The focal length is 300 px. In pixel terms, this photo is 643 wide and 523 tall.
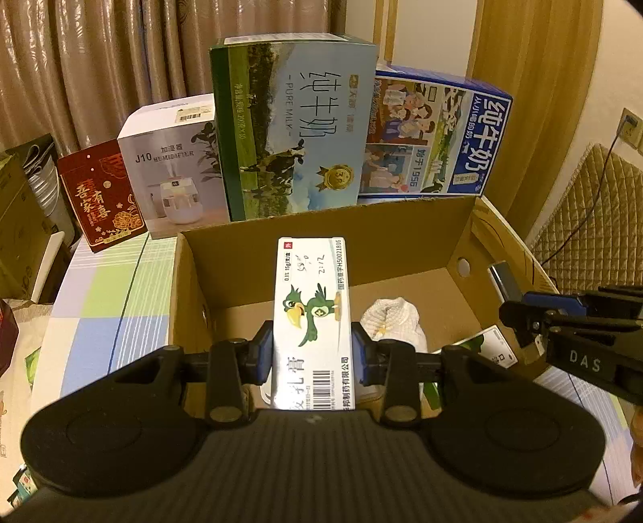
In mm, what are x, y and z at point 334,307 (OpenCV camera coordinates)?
(9, 24, 138)

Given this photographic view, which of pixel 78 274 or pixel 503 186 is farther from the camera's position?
pixel 503 186

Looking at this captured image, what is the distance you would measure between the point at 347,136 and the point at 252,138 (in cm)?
13.0

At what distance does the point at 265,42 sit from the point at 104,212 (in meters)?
0.338

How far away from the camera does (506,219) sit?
807 millimetres

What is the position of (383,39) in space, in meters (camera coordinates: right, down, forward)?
(0.204, -0.643, 0.704)

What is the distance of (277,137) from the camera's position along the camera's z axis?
1.207ft

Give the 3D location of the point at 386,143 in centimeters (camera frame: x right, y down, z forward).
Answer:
(11.6, -18.3, 45.2)

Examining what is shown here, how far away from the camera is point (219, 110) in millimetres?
319

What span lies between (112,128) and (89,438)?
1524 mm

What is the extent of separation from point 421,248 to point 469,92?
0.931ft

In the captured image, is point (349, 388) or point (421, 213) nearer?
point (349, 388)

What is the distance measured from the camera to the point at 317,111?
0.353 metres

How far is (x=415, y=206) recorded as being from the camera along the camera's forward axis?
314mm

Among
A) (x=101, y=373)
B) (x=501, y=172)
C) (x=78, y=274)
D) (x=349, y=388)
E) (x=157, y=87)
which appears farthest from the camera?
(x=157, y=87)

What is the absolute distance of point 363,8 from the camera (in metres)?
0.758

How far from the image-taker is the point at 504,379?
0.226 ft

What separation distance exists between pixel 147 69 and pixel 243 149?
3.468 feet

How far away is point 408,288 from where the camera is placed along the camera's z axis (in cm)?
39.0

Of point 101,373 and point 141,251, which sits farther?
point 141,251

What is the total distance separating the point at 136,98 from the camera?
3.373ft

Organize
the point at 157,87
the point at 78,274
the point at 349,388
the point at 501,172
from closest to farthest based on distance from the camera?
the point at 349,388, the point at 78,274, the point at 501,172, the point at 157,87

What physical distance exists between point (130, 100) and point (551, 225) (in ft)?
5.597
